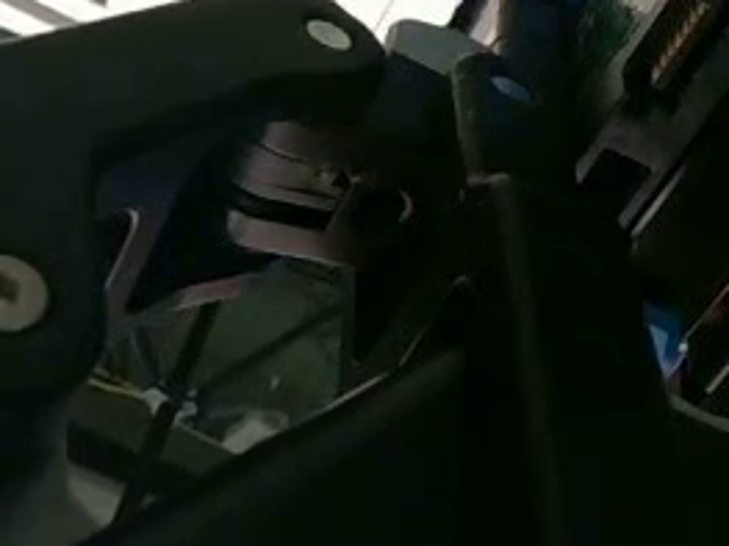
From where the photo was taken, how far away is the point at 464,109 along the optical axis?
11.0 cm

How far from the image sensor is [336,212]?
4.42 inches

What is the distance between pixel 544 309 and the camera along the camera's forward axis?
8.4 centimetres

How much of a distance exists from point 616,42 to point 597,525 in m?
0.07

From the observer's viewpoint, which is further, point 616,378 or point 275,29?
point 275,29

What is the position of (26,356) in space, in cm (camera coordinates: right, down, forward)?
(-2.0, 0.5, 7.1)

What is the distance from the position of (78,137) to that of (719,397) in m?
0.07

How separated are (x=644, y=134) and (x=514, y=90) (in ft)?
0.05

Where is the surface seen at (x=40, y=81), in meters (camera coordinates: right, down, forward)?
(-0.025, -0.015, 0.090)

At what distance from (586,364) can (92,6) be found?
0.52 m

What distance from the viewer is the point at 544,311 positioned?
0.275 ft

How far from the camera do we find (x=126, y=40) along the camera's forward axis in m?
0.10

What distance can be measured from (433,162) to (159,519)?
5.4cm

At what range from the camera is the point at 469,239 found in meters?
0.10

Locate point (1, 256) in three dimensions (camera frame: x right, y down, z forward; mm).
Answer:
(-23, -1, 76)

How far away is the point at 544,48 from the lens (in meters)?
0.13

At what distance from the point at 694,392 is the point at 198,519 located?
0.230 ft

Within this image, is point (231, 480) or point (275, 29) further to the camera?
point (275, 29)

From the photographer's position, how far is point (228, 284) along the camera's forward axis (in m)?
0.11

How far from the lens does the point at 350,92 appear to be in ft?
0.35
